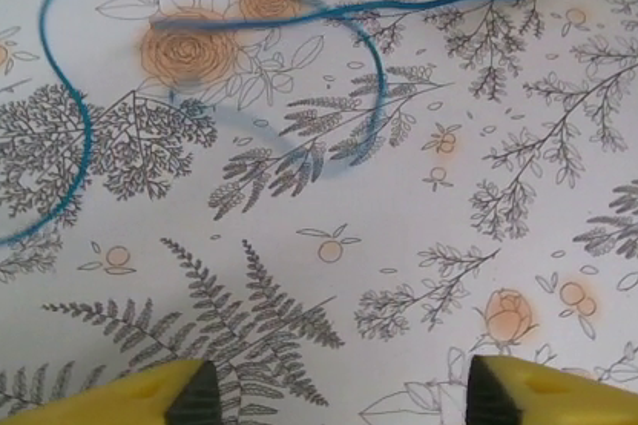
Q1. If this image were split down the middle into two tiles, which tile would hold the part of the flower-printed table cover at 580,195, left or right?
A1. right

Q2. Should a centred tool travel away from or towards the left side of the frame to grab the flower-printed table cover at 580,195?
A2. away from

